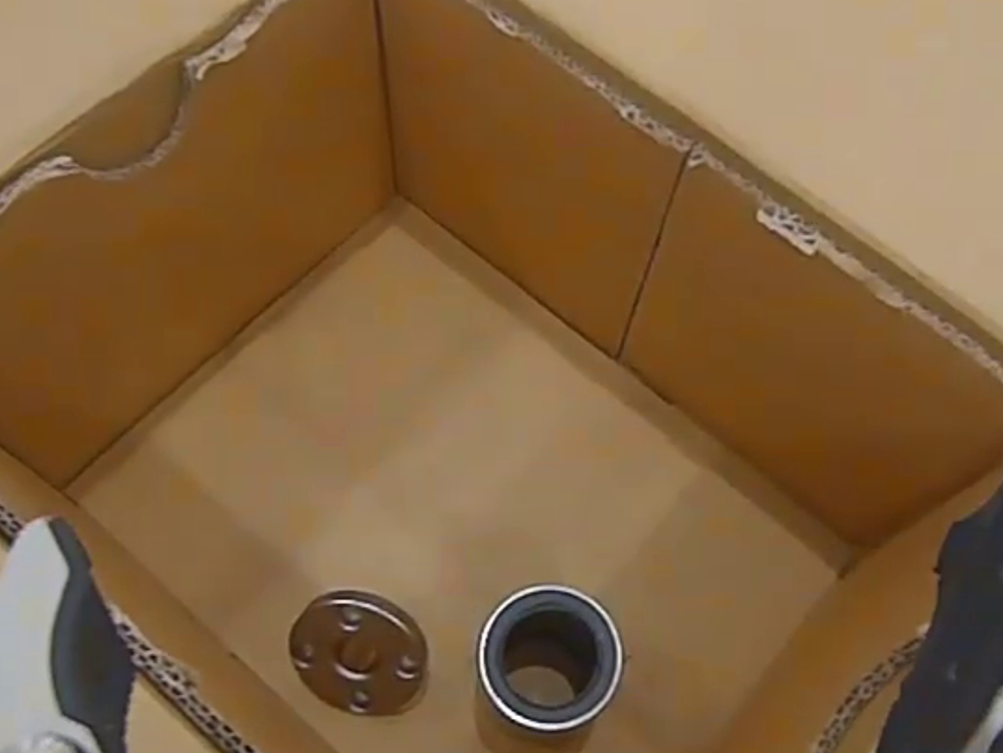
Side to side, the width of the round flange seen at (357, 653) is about 5.5 cm.
